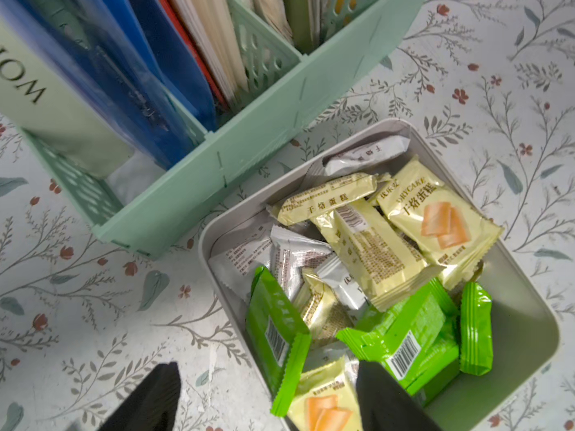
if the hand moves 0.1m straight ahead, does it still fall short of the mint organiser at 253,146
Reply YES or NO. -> YES
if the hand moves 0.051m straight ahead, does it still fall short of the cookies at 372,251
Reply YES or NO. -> YES
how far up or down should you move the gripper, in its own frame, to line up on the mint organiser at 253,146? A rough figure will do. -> 0.04m up relative to the gripper axis.
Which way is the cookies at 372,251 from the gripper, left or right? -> The answer is right.
